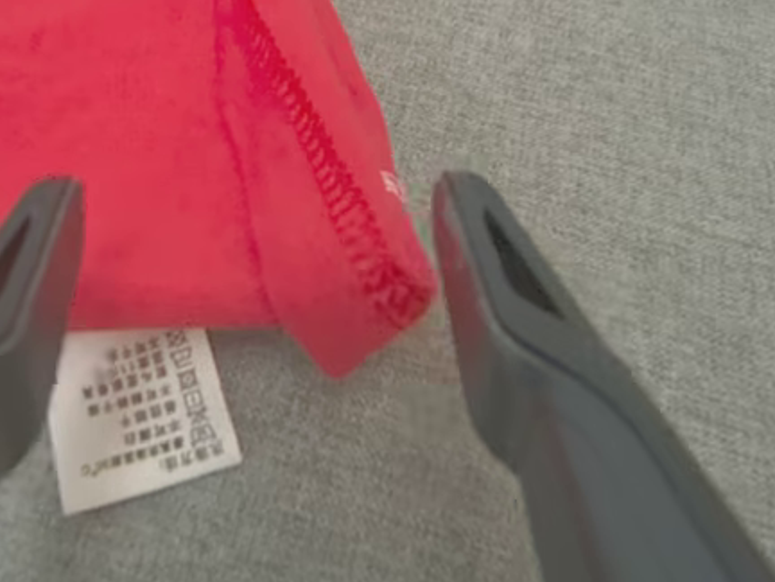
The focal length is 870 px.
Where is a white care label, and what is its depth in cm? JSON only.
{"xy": [142, 412], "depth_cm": 13.3}
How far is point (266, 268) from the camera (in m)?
0.136
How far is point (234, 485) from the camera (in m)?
0.127
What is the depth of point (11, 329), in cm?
8.7
